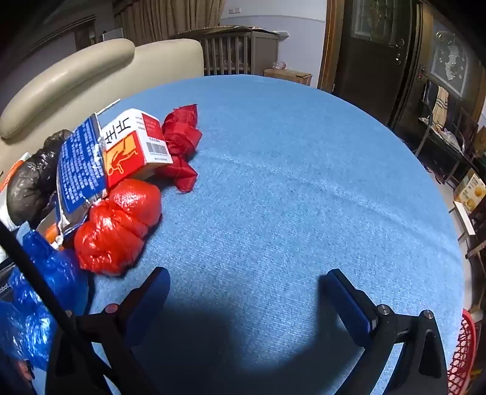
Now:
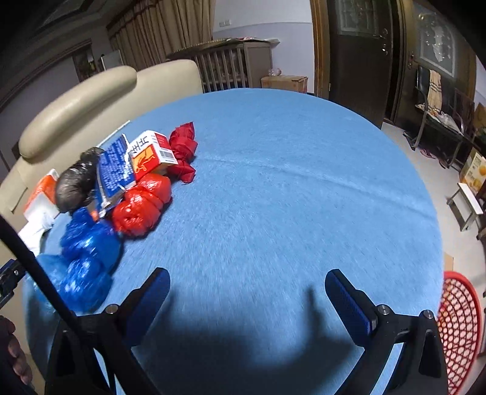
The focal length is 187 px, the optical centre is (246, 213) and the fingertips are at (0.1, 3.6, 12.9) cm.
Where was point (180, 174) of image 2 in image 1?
[175, 177]
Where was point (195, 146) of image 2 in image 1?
[198, 137]
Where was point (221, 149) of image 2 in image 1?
[233, 147]
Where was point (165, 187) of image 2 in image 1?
[152, 203]
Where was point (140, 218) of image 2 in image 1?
[112, 255]
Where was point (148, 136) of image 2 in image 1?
[130, 118]
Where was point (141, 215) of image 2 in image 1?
[113, 250]
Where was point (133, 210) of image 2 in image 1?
[100, 245]
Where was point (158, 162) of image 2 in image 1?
[142, 161]
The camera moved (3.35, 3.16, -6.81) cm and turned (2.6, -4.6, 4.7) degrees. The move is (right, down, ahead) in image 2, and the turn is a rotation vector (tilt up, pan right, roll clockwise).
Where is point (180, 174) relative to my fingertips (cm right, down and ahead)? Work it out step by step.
Same point in image 1: (175, 177)
Lens distortion: too large to triangulate
Estimated depth ≈ 22.8 cm
Right of the camera ≈ -8.5 cm
Down from the camera ≈ -5.1 cm
From the fingertips = (right, down, depth) - fingertips = (-8.5, -5.1, 22.8) - (0.1, 3.6, 12.9) = (-8.6, -8.7, 9.9) cm
Between the fingers? no
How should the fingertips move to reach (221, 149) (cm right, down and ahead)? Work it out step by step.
Same point in image 1: (233, 147)
Lens distortion: small
Corrected for the turn = (233, 147) rotated by (-2.6, 4.6, -4.7) degrees = (243, 157)
Disparity in x = 243 - 221 = 22 px
Pixels from centre = 243 - 246 = -3 px
Depth = (focal length * move right - pixels from centre * move ahead) / disparity = (187 * 3.35 - (-3) * (-6.81)) / 22 = (626.45 - 20.43) / 22 = 606.02 / 22 = 27.5 cm
Right of the camera ≈ -3.8 cm
Down from the camera ≈ -9.9 cm
From the fingertips = (right, down, depth) - fingertips = (-3.8, -9.9, 27.5) - (0.1, 3.6, 12.9) = (-3.9, -13.5, 14.6) cm
Between the fingers? no
